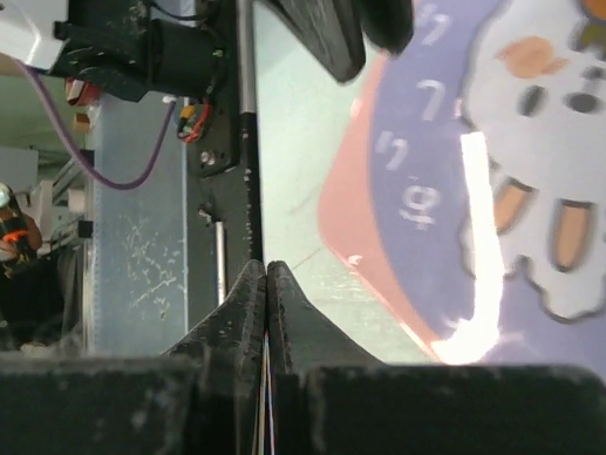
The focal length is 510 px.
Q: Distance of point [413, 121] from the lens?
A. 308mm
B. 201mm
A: B
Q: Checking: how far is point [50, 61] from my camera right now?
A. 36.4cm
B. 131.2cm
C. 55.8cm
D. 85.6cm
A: A
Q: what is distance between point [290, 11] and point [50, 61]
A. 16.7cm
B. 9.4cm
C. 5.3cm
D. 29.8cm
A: D
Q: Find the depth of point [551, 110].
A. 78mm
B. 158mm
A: B
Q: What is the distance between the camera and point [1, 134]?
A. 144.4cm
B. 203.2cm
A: B
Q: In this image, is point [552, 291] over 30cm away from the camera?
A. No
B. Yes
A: A
